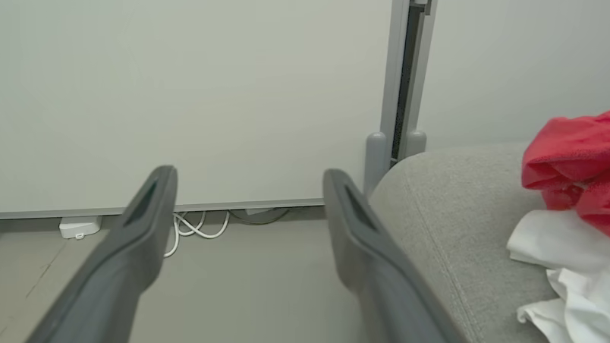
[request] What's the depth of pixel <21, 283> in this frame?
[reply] approx. 726 millimetres
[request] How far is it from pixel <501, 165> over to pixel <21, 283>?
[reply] approx. 915 millimetres
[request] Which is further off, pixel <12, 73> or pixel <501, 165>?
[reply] pixel <12, 73>
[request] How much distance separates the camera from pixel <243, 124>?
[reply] approx. 742 millimetres
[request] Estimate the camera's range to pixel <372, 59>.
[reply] approx. 695 millimetres
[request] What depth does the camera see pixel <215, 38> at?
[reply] approx. 645 millimetres
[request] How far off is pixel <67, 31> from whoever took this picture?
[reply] approx. 609 millimetres
